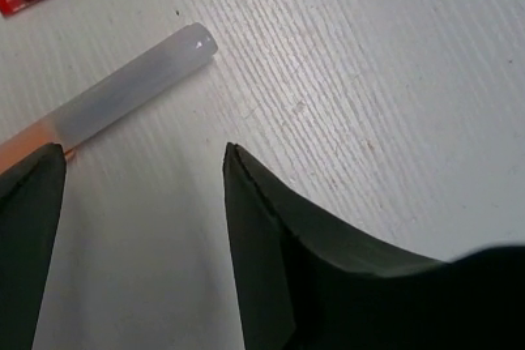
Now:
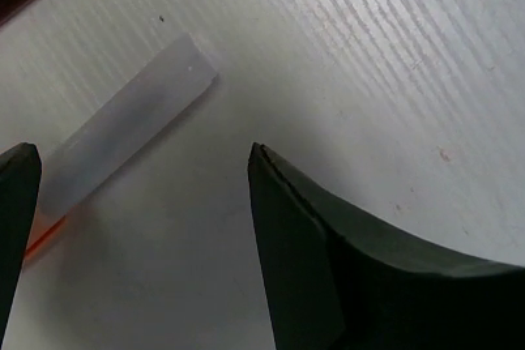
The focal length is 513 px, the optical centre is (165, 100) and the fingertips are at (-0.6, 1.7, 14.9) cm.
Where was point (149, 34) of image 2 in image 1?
[165, 22]
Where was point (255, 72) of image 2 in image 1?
[241, 61]
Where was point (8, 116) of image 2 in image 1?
[37, 68]
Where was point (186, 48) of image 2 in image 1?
[193, 34]
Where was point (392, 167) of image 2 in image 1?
[332, 150]
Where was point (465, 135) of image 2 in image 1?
[386, 132]
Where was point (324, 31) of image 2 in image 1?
[295, 41]
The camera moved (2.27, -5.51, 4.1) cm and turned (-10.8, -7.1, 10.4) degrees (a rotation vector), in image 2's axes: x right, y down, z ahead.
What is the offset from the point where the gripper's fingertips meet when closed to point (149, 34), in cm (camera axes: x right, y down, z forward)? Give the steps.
Same point in image 1: (165, 22)
Lens distortion: small
With the camera's turn undone = (165, 22) rotated by (10.8, 7.1, -10.4) degrees = (206, -86)
Shift in y = -86 - 34 = -120 px
Pixels from centre = -86 - 100 = -186 px
Depth = (focal length * move down - pixels from centre * move ahead) / shift = (513 * (-5.51) - (-186) * 4.1) / (-120) = (-2826.63 - (-762.6)) / (-120) = -2064.03 / (-120) = 17.2 cm
Right of the camera = (x - centre x) * depth / focal length = (149 - 165) * 17.2 / 513 = -0.5 cm
Down from the camera = (y - centre y) * depth / focal length = (34 - 100) * 17.2 / 513 = -2.2 cm
From the fingertips = (right, down, depth) - fingertips = (-0.5, -2.2, 17.2) - (-0.6, 1.7, 14.9) = (0.1, -3.9, 2.3) cm
Would the fingertips close on that exact spot? no
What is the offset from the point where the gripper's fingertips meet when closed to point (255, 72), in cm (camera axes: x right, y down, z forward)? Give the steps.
Same point in image 1: (241, 61)
Lens distortion: small
With the camera's turn undone = (241, 61) rotated by (10.8, 7.1, -10.4) degrees = (293, -61)
Shift in y = -61 - 72 = -133 px
Pixels from centre = -61 - 100 = -161 px
Depth = (focal length * move down - pixels from centre * move ahead) / shift = (513 * (-5.51) - (-161) * 4.1) / (-133) = (-2826.63 - (-660.1)) / (-133) = -2166.53 / (-133) = 16.3 cm
Right of the camera = (x - centre x) * depth / focal length = (255 - 165) * 16.3 / 513 = 2.9 cm
Down from the camera = (y - centre y) * depth / focal length = (72 - 100) * 16.3 / 513 = -0.9 cm
From the fingertips = (right, down, depth) - fingertips = (2.9, -0.9, 16.3) - (-0.6, 1.7, 14.9) = (3.5, -2.6, 1.4) cm
Would the fingertips close on that exact spot? no
